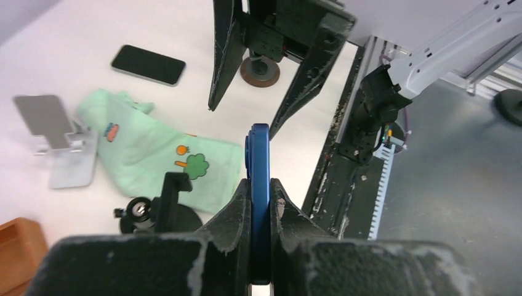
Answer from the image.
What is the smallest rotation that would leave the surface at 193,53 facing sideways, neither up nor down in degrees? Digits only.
90

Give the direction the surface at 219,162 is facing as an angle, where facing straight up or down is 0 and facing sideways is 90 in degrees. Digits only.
2

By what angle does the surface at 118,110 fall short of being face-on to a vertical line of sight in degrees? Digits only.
37

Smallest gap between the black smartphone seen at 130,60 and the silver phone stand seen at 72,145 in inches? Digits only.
5.9

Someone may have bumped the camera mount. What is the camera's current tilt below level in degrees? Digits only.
63

